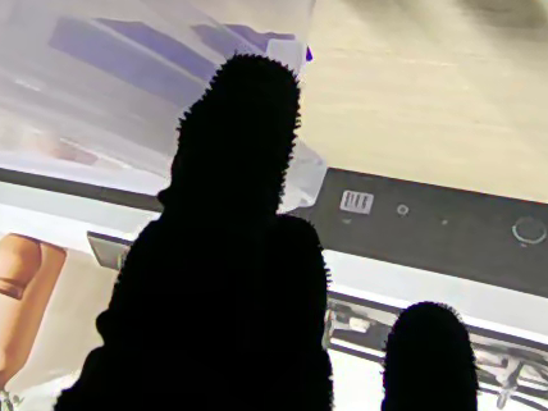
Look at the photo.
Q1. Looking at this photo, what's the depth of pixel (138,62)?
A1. Approximately 4.8in.

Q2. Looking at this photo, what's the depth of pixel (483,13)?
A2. Approximately 8.6in.

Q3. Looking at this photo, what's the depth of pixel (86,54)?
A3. Approximately 4.5in.

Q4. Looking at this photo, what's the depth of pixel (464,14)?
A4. Approximately 8.7in.

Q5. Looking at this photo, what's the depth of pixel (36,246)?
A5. Approximately 27.0in.

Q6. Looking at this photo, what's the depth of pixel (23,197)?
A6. Approximately 26.7in.

